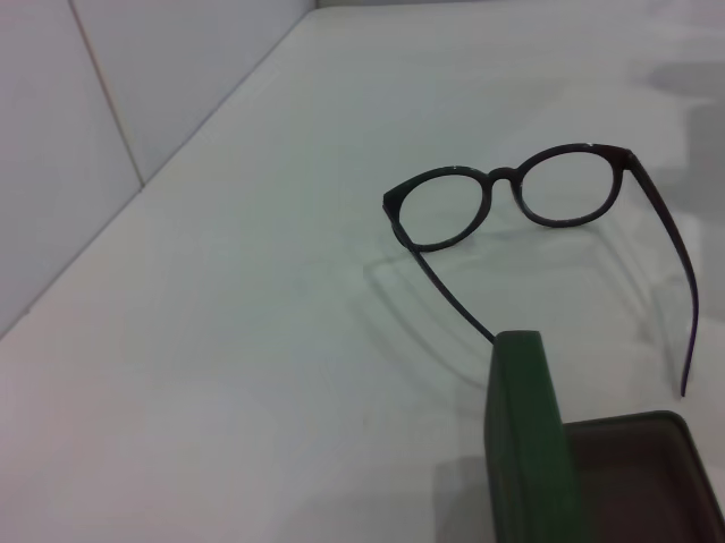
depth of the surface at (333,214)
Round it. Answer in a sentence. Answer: It's about 18 inches away.
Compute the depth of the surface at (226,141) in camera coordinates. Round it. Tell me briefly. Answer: Somewhere near 22 inches.
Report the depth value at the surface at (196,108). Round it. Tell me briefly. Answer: Somewhere near 23 inches.
